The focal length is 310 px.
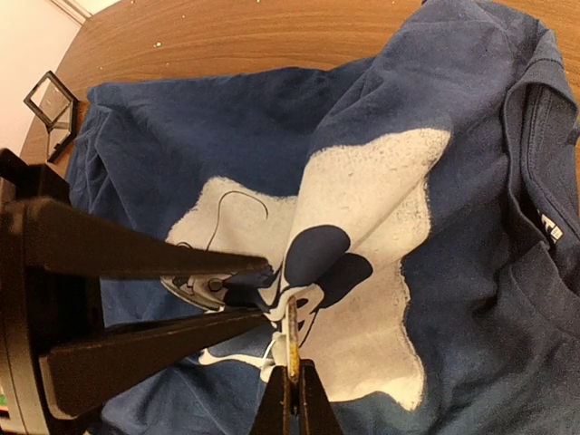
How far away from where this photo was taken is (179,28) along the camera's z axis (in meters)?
0.313

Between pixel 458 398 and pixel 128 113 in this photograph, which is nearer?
pixel 458 398

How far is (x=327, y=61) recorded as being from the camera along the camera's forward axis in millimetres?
227

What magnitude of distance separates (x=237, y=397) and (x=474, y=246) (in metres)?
0.172

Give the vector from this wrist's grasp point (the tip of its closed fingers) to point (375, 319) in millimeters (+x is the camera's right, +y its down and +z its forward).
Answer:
(43, 2, 65)

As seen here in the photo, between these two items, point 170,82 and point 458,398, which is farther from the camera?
point 170,82

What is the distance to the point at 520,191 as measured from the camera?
144 millimetres

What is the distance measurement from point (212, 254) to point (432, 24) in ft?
0.603

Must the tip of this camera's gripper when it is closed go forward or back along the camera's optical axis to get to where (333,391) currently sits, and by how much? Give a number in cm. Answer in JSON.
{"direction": "forward", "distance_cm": 6.4}

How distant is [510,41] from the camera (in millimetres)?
152

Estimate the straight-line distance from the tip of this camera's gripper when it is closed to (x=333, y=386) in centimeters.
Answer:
8.1

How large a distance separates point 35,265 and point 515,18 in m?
0.320

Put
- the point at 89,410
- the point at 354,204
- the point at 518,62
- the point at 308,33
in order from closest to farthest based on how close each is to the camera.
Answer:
the point at 89,410 < the point at 354,204 < the point at 518,62 < the point at 308,33

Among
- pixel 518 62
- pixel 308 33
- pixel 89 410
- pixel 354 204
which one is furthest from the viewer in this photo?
pixel 308 33

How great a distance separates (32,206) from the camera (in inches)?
2.47

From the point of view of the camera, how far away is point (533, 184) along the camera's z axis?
137 mm

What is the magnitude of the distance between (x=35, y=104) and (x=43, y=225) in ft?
1.540

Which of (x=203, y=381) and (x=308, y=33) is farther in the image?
(x=308, y=33)

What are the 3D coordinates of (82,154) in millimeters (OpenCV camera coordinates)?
(-253, -73, 304)

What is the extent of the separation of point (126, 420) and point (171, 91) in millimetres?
311

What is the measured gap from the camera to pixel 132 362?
0.234 ft

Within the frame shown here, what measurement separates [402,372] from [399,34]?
0.201 meters

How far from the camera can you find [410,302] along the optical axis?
6.26 inches

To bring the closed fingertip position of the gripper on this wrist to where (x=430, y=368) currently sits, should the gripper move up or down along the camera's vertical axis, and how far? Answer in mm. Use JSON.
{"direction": "down", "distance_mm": 33}

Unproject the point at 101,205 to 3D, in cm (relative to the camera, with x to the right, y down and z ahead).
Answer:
(-18.1, -0.9, 24.9)

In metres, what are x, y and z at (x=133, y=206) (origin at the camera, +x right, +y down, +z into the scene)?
(-0.135, -0.008, 0.236)

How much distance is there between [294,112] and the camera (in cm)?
21.4
